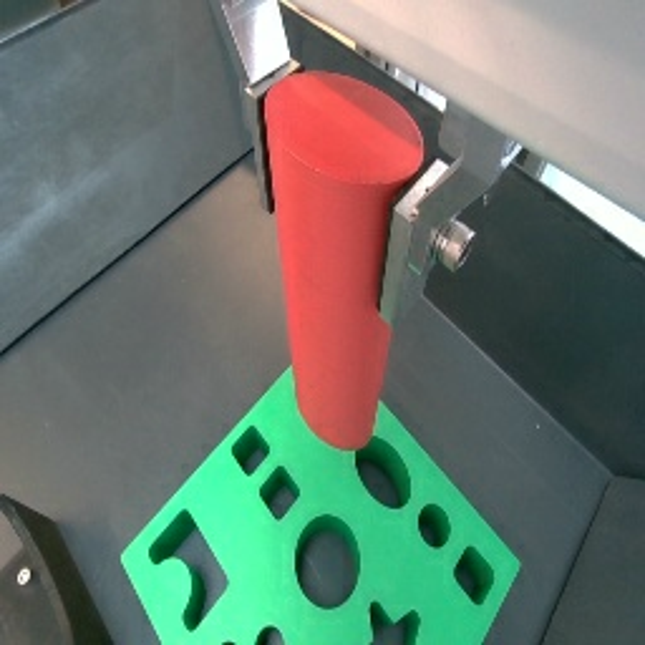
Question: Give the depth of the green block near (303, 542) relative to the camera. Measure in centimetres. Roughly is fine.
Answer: approx. 35 cm

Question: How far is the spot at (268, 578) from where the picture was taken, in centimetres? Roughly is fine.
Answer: approx. 30 cm

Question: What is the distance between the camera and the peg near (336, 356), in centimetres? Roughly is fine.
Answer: approx. 16 cm

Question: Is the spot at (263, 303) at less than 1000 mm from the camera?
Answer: yes

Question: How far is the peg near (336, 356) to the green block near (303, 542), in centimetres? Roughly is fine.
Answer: approx. 23 cm

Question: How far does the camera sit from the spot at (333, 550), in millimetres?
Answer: approx. 354 mm

